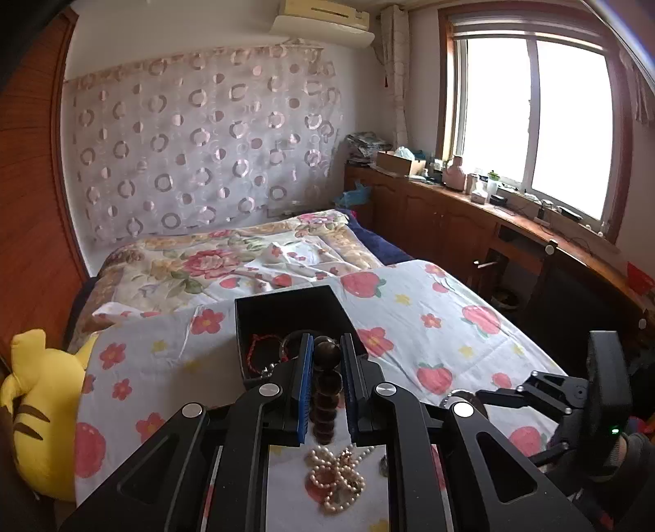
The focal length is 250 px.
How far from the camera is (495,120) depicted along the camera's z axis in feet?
4.213

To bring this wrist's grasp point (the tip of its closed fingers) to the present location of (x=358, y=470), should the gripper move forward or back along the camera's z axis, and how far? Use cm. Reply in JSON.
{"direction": "forward", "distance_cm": 5.6}

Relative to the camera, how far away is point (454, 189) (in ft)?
5.025

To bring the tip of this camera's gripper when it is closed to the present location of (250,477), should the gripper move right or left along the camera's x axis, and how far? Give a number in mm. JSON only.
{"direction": "left", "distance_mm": 18}

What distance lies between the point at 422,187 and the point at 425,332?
4.733 ft

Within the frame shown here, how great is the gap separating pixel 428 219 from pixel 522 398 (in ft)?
5.077

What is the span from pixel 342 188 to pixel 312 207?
1.145 ft

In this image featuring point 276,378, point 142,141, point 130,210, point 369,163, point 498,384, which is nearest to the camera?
point 276,378

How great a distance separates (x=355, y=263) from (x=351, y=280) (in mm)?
602

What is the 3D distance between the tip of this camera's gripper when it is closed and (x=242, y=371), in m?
0.130

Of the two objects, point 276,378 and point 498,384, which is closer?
point 276,378

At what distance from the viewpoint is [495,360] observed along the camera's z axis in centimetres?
29.6

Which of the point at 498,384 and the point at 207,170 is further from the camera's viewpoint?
the point at 207,170

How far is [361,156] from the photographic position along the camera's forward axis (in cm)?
204.3

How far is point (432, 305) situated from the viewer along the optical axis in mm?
404

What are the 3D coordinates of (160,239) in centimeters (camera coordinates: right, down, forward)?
(-91.3, -21.3, 115.1)

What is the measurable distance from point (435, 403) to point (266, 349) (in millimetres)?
219

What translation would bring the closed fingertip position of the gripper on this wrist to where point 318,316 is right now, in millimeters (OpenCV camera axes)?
(-12, 19, 215)

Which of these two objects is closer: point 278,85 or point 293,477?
point 293,477

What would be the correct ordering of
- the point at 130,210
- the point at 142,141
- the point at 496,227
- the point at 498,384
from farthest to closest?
the point at 130,210 > the point at 142,141 > the point at 496,227 > the point at 498,384

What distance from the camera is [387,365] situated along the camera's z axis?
29.9cm

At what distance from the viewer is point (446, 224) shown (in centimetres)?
142.5

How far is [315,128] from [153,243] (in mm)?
1567

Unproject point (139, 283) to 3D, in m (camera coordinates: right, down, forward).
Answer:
(-0.766, 0.021, 0.819)

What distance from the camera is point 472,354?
0.308 m

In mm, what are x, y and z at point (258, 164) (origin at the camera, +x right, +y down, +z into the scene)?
(-557, -925, 1855)

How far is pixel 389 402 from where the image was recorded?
0.236ft
